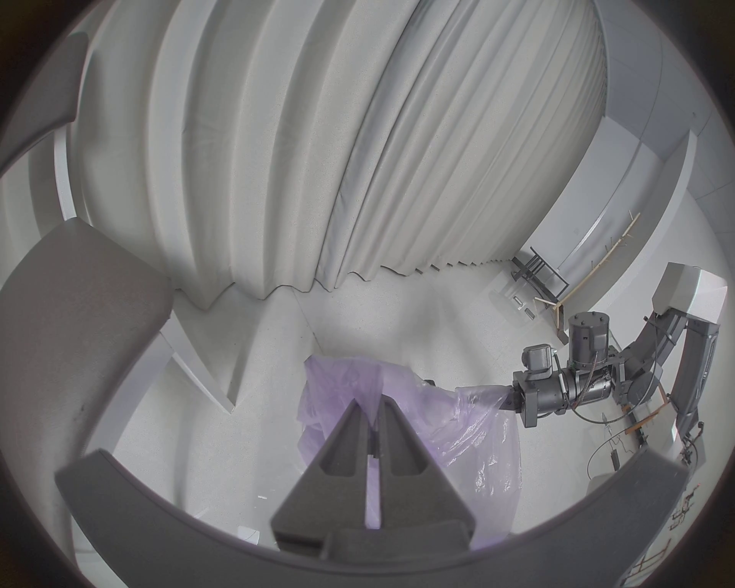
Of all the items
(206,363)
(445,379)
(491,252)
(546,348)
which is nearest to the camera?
(546,348)

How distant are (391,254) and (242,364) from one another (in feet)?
2.663

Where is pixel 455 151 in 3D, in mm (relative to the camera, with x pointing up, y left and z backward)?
(591, -365, -665)

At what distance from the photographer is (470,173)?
71.8cm

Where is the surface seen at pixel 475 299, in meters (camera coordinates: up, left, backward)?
(-0.032, -0.767, -1.302)

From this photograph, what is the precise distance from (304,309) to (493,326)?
1.150 meters

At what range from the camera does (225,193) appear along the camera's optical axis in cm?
42.6

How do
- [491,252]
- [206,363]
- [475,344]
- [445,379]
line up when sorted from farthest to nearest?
1. [491,252]
2. [475,344]
3. [445,379]
4. [206,363]

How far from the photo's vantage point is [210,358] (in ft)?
1.551

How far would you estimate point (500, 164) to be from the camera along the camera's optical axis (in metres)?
0.818

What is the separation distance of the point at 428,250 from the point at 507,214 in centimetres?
92.8

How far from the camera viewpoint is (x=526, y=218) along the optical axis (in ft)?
5.552

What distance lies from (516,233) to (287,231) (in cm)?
235.3

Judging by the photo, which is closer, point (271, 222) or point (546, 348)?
point (546, 348)

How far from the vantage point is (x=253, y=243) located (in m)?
0.517

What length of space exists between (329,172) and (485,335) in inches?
44.85

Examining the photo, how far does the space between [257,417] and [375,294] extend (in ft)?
2.248

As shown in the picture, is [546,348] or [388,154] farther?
[388,154]

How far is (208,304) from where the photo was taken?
0.551m

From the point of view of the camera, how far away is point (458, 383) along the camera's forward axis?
2.441ft

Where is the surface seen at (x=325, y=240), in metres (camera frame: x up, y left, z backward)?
(0.196, 0.147, -0.685)

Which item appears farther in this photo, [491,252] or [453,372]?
[491,252]

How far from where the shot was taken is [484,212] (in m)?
1.117
